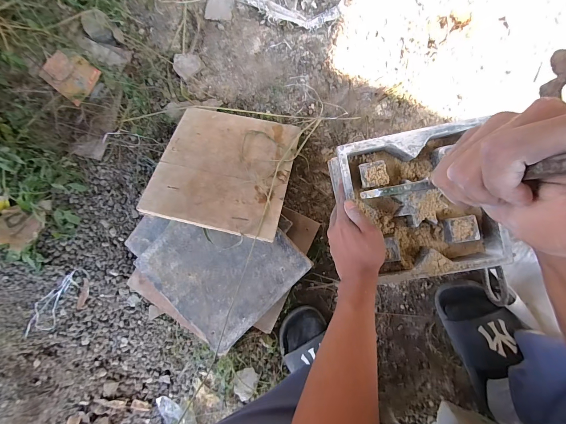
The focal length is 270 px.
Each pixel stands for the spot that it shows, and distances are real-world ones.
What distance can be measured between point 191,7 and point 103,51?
0.686 ft

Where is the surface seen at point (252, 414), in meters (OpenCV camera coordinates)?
(-0.036, 0.240, 0.319)

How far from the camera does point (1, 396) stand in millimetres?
574

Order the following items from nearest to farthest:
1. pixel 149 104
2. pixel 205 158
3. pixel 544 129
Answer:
pixel 544 129
pixel 205 158
pixel 149 104

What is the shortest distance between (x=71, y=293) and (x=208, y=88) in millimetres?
536

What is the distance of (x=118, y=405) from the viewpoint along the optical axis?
0.597m

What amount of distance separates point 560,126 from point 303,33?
0.556m

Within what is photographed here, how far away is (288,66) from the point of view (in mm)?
569

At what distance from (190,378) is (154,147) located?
1.680ft

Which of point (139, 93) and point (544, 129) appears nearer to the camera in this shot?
point (544, 129)

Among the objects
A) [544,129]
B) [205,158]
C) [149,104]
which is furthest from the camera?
[149,104]

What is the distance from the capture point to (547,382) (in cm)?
39.6

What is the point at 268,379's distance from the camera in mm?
549

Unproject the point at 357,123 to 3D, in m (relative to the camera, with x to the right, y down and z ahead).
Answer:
(0.152, -0.182, 0.552)

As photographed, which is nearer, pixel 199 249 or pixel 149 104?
pixel 199 249

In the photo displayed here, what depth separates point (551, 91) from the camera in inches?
20.29

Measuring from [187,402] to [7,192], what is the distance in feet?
1.927

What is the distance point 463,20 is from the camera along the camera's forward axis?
0.501m

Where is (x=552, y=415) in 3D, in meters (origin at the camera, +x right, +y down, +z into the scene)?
(0.394, 0.298, 0.393)

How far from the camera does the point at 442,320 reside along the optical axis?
0.529 meters

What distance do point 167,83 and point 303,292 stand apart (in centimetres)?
53.4

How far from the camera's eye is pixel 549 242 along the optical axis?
5.99 inches
